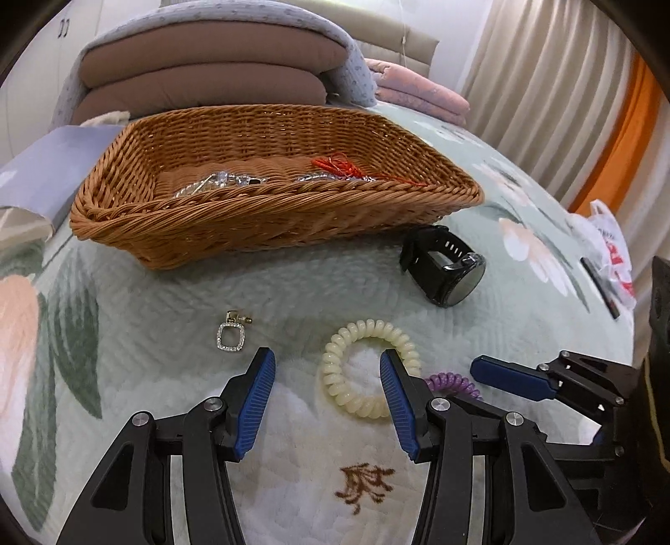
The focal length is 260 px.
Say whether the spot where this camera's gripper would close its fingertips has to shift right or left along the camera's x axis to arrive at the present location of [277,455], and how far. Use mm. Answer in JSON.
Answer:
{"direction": "left", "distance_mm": 23}

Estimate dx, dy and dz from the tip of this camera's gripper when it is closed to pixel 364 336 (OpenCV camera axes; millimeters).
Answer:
(19, -8, 9)

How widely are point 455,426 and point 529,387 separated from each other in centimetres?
9.1

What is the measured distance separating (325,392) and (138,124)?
0.263 metres

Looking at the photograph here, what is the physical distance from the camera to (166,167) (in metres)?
0.193

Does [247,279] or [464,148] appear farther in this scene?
[464,148]

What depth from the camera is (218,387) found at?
0.107 meters

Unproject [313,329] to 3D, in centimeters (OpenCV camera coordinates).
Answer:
(-0.9, 2.3, 13.9)

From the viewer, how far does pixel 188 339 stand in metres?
0.117

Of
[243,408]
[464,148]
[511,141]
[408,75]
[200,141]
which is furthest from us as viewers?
[511,141]

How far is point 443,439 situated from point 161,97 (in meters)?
0.633

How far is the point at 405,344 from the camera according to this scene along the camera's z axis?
0.451ft

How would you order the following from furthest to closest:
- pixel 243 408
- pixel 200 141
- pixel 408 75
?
pixel 408 75, pixel 200 141, pixel 243 408

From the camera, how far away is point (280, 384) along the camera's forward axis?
116 mm

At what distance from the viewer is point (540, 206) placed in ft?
1.714

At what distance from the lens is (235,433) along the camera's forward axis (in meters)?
0.067

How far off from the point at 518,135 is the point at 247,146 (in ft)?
6.438

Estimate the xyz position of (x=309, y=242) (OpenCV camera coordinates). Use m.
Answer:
(-0.014, -0.030, 0.177)

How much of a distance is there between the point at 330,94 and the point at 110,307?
78.8 centimetres

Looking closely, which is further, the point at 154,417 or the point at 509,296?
the point at 509,296

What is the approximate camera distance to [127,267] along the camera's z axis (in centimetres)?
13.2

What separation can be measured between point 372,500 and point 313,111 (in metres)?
0.324

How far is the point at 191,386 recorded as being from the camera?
0.103 meters

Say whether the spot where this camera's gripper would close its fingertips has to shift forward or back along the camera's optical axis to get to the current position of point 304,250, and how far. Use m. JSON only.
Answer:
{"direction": "forward", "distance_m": 0.045}

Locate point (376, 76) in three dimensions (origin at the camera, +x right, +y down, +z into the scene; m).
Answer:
(0.229, -1.035, 0.947)

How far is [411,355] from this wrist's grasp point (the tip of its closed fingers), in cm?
4.5

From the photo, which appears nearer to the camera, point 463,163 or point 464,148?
point 463,163
